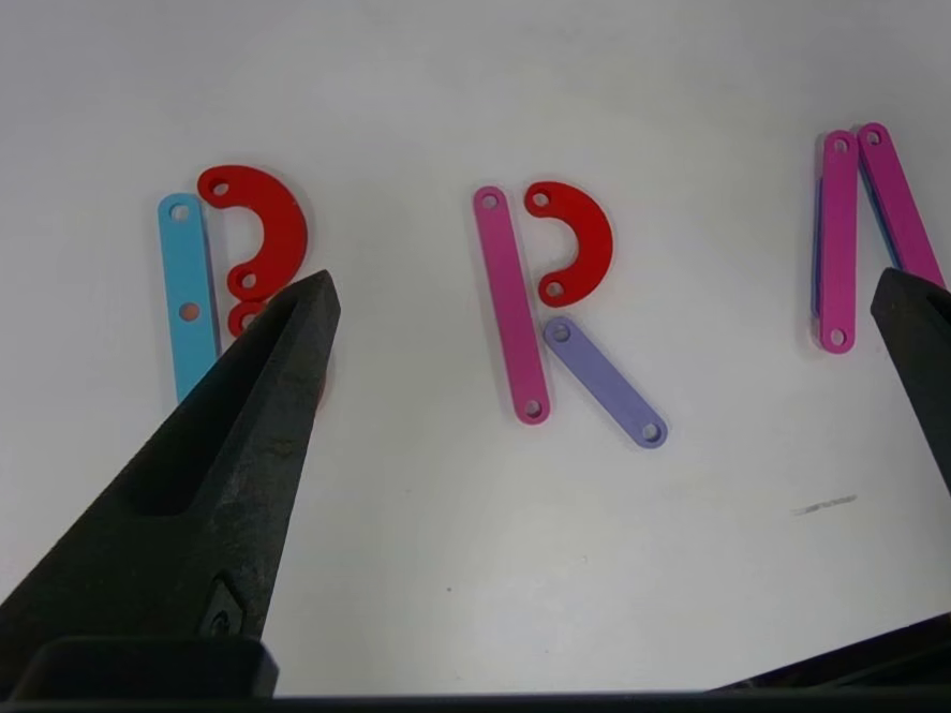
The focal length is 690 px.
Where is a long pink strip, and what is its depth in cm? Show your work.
Pixel: (840, 143)
Endpoints: (835, 353), (839, 131)
Span in the image = sqrt((839 - 835)^2 + (353 - 131)^2) = 222 px
True span ≈ 13.1 cm
Depth = focal length * true span / span in the image = 690 * 13.1 / 222 = 40.7 cm
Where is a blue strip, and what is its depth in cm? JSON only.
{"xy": [192, 314], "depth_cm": 34.2}
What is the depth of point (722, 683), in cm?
35.6
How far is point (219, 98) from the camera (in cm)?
36.7
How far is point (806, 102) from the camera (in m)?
0.415
